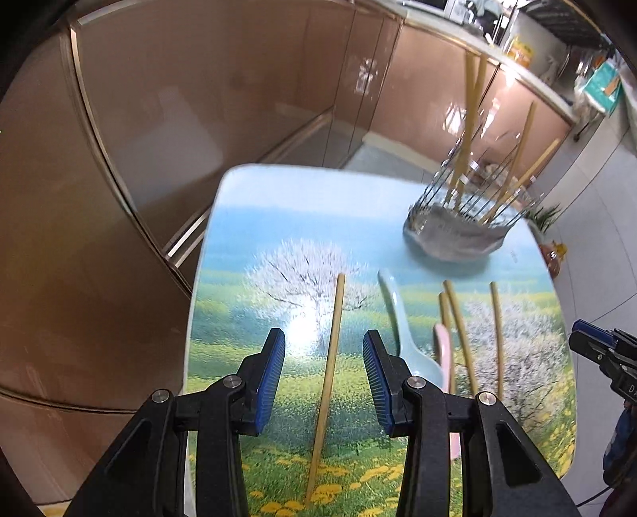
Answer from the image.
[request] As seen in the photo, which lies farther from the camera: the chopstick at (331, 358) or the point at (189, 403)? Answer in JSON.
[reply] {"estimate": "chopstick at (331, 358)"}
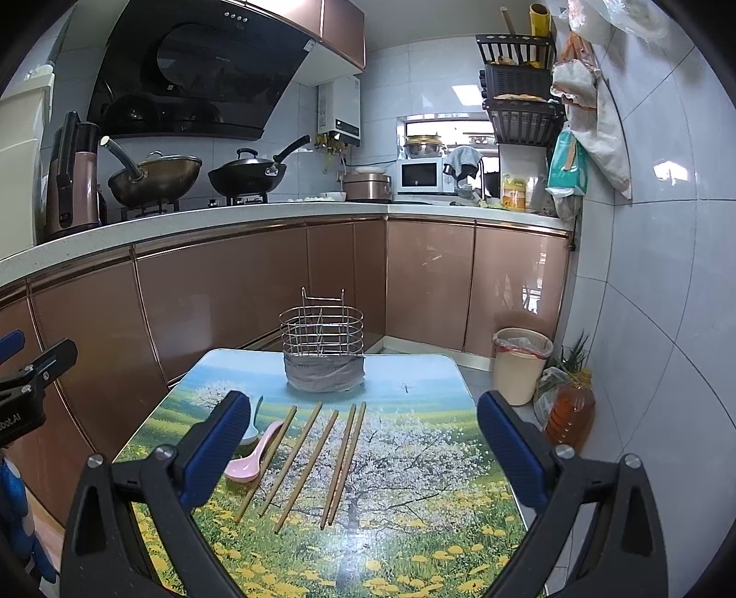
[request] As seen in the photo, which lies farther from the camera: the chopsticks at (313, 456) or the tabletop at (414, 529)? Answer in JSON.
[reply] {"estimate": "chopsticks"}
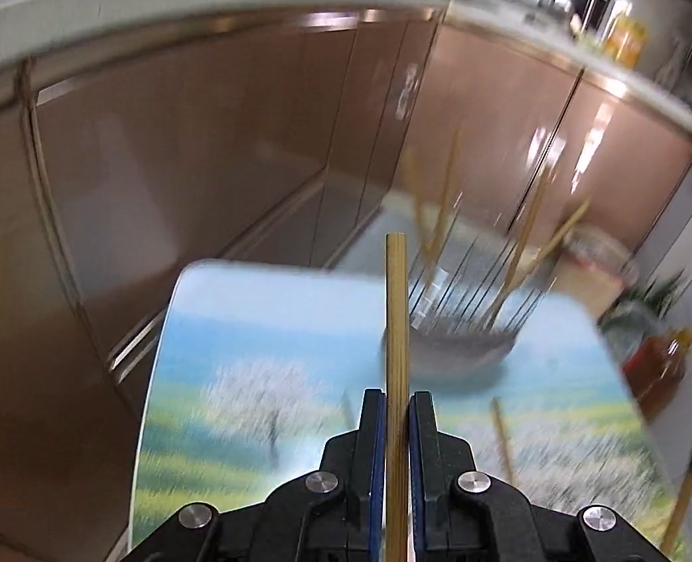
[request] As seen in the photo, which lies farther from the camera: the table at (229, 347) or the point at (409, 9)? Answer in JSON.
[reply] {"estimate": "point at (409, 9)"}
